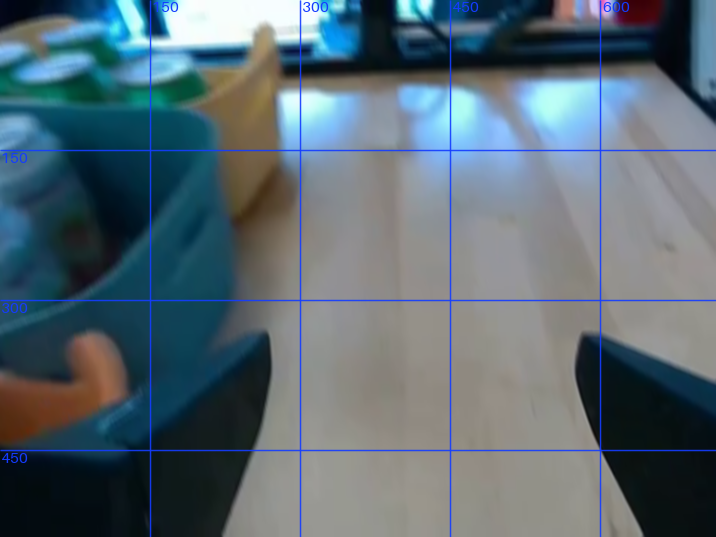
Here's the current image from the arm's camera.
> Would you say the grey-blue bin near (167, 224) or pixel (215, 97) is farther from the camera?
Pixel (215, 97)
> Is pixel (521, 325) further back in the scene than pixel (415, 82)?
No
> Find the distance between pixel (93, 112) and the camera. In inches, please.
About 12.8in
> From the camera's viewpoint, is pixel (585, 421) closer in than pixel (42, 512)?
No
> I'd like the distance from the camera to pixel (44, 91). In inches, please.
About 14.0in
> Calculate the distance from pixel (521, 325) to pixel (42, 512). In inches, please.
About 12.0in
